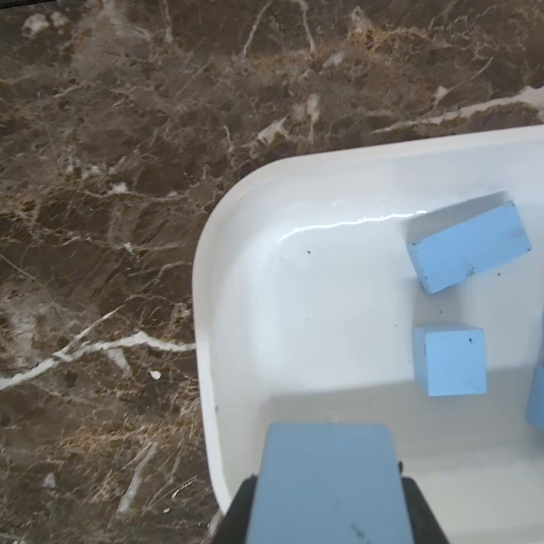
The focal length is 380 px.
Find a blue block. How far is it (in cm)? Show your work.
Pixel: (329, 540)
Edges: (249, 522), (409, 522)
Size in pixels = 409 − 249 = 160 px
True size ≈ 2.9 cm
Distance = focal length × true size / size in pixels = 380 × 2.9 / 160 = 6.9 cm
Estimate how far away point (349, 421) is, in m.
0.215
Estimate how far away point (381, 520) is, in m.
0.069
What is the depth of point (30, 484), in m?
0.218
